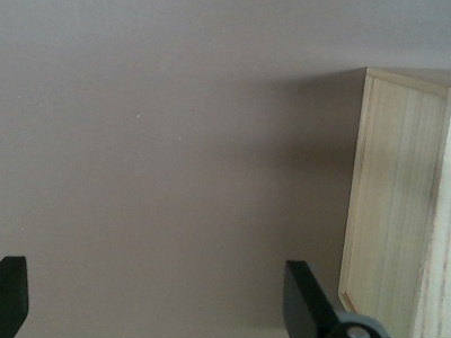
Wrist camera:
the block side-to-side offset	Right 25.6 centimeters
measured depth of the block	41.3 centimeters
